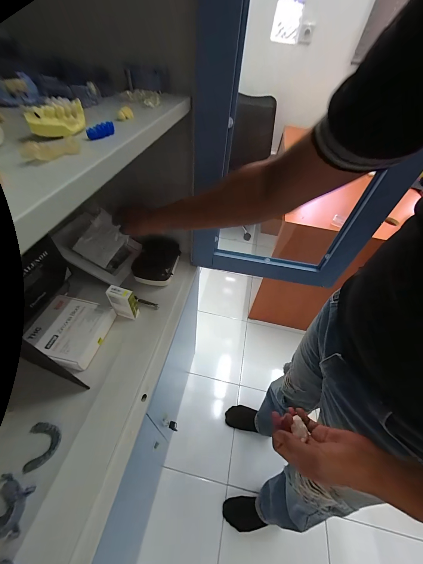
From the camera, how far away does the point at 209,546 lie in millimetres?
844

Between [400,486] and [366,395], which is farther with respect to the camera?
[366,395]

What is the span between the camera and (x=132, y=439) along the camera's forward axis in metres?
0.41

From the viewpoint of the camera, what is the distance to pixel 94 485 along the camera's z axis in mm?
358

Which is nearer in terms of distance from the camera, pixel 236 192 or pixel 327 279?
pixel 236 192

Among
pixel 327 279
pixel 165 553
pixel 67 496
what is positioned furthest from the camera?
pixel 165 553

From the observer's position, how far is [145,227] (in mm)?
488

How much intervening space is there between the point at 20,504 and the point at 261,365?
1.65 metres

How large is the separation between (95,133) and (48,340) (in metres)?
0.42

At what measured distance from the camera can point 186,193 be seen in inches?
24.71

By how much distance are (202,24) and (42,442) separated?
916 mm

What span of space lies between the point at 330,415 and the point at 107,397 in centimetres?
45.1

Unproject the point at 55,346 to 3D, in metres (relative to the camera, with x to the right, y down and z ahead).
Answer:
(-0.314, 0.131, 0.444)

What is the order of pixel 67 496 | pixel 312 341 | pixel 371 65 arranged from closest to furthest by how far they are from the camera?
pixel 371 65 → pixel 67 496 → pixel 312 341

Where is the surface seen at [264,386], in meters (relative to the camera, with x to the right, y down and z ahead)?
(0.415, 0.828, 1.741)

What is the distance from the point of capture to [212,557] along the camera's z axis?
0.83 metres

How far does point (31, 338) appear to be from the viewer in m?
0.45

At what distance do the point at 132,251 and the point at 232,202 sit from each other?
37.2 cm

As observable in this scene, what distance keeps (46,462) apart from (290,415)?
0.40m

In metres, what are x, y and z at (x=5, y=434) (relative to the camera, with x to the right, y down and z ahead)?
(-0.349, 0.259, 0.373)

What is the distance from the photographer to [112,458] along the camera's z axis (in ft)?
1.26

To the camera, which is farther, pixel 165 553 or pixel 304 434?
pixel 165 553

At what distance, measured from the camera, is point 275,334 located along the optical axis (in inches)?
70.77
